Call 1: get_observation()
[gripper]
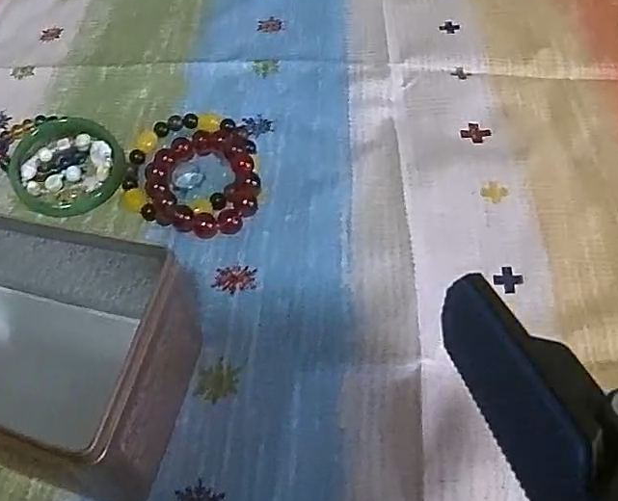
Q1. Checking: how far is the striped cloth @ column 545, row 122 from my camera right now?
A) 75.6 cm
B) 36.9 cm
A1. B

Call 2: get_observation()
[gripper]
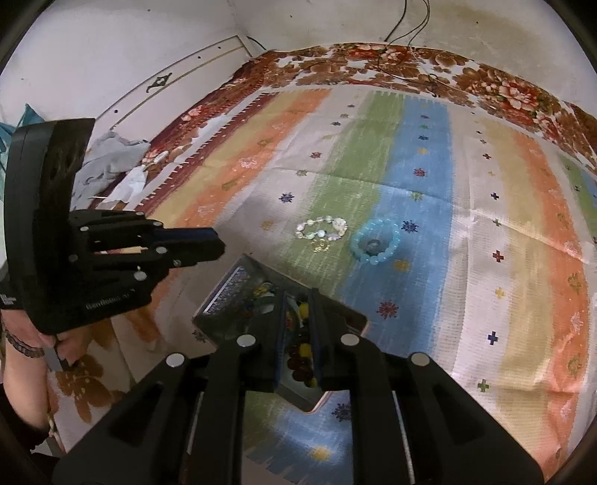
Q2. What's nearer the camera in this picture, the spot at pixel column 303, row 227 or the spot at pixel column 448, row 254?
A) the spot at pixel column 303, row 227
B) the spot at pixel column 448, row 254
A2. B

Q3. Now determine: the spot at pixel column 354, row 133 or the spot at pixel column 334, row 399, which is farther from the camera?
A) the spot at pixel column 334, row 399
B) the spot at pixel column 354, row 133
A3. B

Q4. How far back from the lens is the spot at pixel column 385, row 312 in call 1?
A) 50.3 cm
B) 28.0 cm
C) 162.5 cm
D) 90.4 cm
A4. B

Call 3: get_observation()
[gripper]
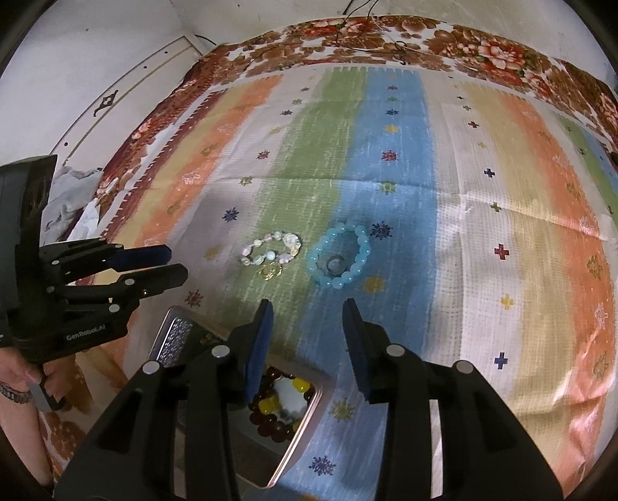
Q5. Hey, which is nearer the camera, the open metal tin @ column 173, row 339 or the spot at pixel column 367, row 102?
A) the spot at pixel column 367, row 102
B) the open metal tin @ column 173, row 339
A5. B

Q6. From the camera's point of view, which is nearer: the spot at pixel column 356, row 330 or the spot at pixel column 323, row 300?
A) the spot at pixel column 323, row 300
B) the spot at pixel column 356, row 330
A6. B

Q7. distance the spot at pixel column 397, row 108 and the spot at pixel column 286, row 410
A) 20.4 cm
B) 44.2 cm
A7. B

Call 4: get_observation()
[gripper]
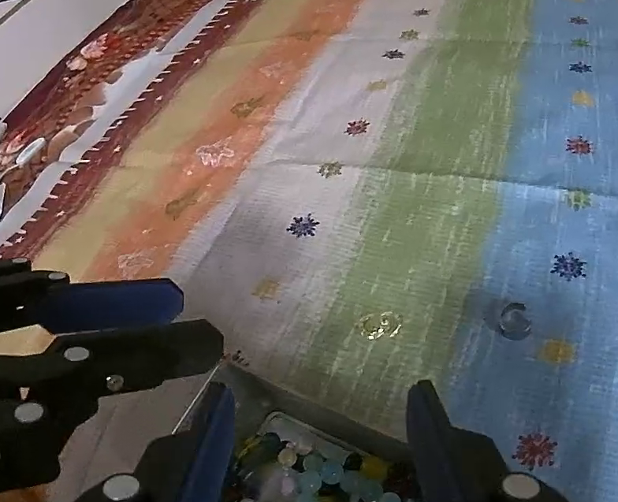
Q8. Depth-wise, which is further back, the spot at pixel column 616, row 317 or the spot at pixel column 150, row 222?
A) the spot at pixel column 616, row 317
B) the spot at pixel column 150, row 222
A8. B

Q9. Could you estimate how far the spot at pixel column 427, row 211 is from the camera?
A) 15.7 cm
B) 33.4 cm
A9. B

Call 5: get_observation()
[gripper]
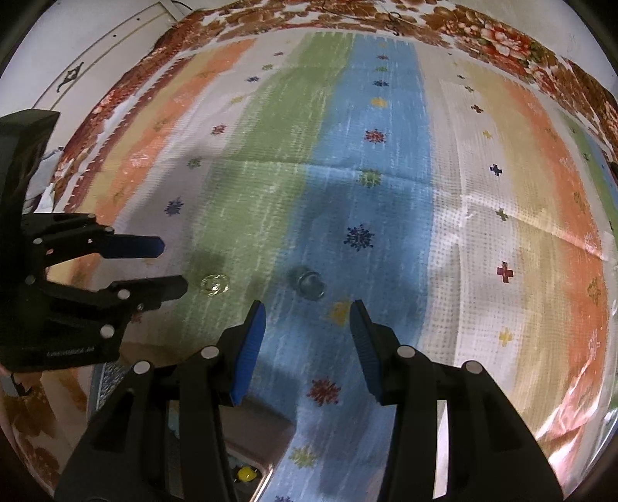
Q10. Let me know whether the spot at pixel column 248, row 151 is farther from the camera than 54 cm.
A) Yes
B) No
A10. B

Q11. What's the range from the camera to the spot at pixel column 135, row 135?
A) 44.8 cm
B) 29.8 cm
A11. B

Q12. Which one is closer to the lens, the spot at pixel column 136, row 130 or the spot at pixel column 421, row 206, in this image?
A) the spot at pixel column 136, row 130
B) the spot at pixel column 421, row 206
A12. B

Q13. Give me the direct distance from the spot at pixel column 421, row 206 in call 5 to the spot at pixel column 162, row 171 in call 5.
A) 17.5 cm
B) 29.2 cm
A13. B

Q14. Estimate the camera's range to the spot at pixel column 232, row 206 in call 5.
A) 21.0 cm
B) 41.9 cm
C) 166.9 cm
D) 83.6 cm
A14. A

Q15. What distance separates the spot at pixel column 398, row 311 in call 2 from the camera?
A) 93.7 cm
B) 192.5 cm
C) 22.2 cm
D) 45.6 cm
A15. C

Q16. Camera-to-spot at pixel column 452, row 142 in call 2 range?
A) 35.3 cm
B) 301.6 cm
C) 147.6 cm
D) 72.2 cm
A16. A

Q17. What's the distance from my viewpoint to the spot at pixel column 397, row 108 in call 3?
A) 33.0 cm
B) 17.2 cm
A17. A

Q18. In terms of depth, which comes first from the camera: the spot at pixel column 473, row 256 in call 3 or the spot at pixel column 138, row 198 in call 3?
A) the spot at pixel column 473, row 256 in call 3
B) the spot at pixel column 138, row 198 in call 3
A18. A

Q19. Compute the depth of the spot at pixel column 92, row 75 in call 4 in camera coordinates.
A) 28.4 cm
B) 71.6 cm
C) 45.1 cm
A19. B

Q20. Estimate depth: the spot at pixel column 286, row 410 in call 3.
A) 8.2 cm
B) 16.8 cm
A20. B

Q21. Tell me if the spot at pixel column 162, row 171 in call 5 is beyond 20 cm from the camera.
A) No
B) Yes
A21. B

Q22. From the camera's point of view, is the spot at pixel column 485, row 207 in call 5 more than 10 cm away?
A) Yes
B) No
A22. A

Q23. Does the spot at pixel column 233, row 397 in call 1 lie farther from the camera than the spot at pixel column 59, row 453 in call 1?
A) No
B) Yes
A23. B

